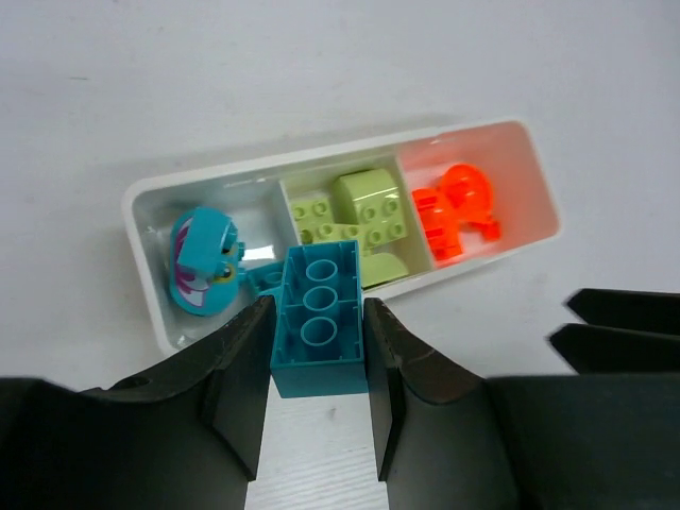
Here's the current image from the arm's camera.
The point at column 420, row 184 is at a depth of 33.4cm.
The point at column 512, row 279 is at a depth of 35.5cm.
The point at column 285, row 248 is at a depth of 28.6cm.
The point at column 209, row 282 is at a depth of 23.8cm.
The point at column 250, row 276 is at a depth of 25.9cm.
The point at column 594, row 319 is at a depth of 20.6cm.
